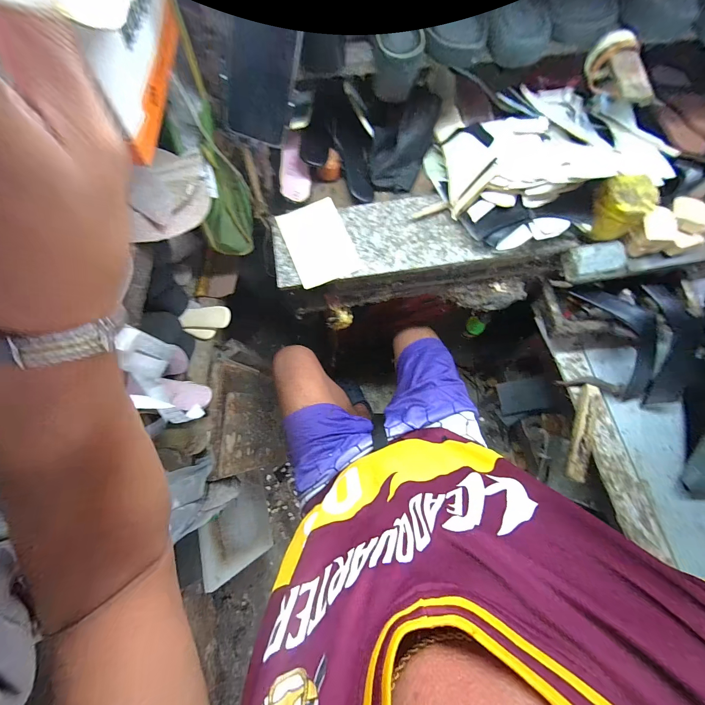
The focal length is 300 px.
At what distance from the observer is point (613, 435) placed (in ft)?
2.142

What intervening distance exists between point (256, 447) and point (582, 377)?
0.793 m

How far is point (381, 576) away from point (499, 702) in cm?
10.4

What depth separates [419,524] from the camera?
0.277 meters

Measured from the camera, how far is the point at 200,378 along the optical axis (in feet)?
2.196

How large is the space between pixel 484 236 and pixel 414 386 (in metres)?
0.336

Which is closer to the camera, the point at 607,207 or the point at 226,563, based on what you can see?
the point at 607,207

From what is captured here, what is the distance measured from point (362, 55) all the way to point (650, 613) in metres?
0.673

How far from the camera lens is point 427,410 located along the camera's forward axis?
2.094ft

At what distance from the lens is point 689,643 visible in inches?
5.54

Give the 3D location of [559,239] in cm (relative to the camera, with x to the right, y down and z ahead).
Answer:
(38.3, -20.8, 55.8)

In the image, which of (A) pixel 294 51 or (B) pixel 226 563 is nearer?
(A) pixel 294 51

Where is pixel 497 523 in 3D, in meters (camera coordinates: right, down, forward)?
(0.118, 0.138, 0.245)

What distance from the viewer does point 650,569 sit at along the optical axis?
0.176 m

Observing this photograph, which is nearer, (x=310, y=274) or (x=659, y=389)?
(x=310, y=274)

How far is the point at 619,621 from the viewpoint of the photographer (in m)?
0.156

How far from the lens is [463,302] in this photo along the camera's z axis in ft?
2.200

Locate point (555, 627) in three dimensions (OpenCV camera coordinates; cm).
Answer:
(10.9, 14.7, 16.2)

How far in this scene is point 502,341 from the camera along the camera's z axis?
1.044 m

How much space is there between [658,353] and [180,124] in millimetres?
972

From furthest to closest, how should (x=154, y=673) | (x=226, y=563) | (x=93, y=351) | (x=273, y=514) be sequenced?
(x=273, y=514) > (x=226, y=563) > (x=154, y=673) > (x=93, y=351)

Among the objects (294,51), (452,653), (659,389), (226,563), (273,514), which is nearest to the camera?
(452,653)

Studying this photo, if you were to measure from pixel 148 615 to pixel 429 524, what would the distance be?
219 mm
